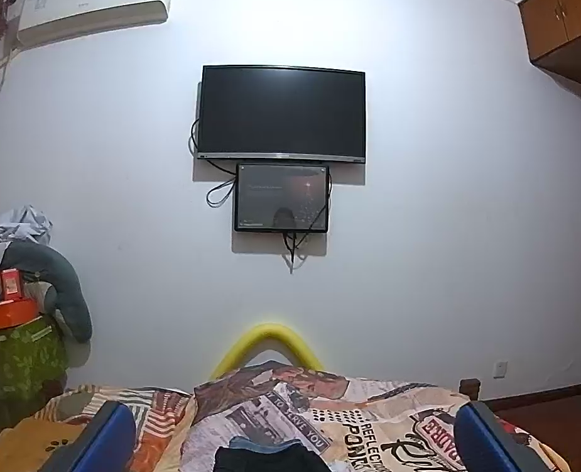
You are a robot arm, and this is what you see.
1. What's the depth of the spot at (502, 198) in this frame? Tell me briefly.
The camera is separated from the spot at (502, 198) by 1.79 m.
2. Looking at this photo, what's the depth of the spot at (546, 83)? Tell me briefly.
The camera sees the spot at (546, 83) at a depth of 1.82 m.
3. quick q: the spot at (144, 53) under 1 m from the cam? Reply YES or NO.
NO
4. Is the spot at (363, 284) nearer than 3 m to the camera or not? Reply YES or NO.
YES
